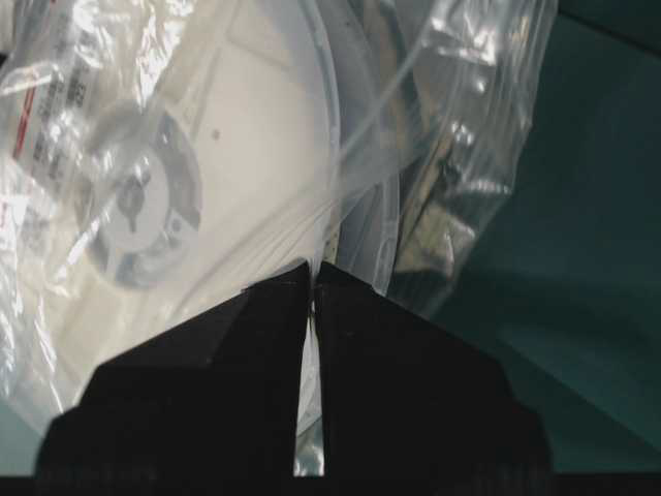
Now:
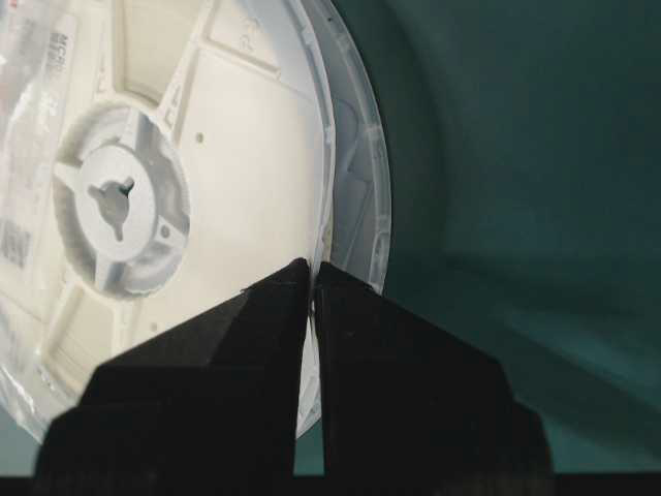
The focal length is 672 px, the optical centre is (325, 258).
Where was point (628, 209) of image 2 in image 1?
out of view
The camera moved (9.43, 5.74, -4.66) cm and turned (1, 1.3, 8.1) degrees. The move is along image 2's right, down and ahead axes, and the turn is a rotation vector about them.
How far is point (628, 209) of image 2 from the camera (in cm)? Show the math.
Same point in image 1: out of view, so can't triangulate
Depth ≈ 13.0 cm
